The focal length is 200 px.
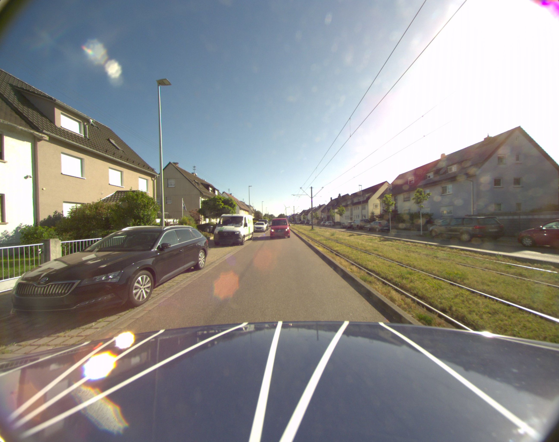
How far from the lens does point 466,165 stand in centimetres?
2538

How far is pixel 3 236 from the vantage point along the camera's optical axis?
8645 mm

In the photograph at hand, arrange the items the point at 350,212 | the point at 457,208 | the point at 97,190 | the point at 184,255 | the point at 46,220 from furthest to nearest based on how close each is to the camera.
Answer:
the point at 350,212, the point at 457,208, the point at 97,190, the point at 46,220, the point at 184,255

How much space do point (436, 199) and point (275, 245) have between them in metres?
28.1

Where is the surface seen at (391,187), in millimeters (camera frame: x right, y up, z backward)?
(23760, 7699, -42117)

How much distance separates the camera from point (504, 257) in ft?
27.6

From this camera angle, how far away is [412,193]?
34.0 m

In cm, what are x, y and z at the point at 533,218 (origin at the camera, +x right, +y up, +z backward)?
(1696, 29, -1316)

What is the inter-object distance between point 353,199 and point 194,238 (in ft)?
210

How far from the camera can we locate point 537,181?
2277cm

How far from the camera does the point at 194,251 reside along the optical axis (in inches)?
243

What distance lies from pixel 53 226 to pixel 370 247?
686 inches

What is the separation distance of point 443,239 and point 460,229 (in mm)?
2309

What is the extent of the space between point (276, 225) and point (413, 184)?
2880 centimetres

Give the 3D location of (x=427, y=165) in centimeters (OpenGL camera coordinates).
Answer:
(2713, 1059, -3621)

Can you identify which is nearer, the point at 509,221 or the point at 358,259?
the point at 358,259

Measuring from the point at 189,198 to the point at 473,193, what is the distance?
37136mm

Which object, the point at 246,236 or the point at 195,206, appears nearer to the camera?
the point at 246,236

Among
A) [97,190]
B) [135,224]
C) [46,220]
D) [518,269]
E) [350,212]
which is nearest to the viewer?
[518,269]

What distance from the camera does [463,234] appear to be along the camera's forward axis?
1385 cm

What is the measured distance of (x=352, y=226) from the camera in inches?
1403

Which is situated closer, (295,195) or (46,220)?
(46,220)

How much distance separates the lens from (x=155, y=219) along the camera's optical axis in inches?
379
